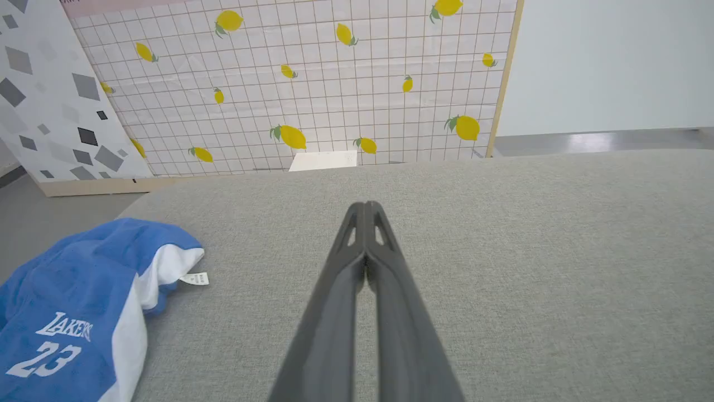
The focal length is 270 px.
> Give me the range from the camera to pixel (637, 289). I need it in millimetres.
223 mm.
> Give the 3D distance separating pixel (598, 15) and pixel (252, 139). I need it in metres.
1.229 m.
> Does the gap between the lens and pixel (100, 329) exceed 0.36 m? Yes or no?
No.
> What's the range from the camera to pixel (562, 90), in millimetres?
998 mm.
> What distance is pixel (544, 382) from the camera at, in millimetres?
178 mm.
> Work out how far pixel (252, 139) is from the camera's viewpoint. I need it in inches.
36.7 in.
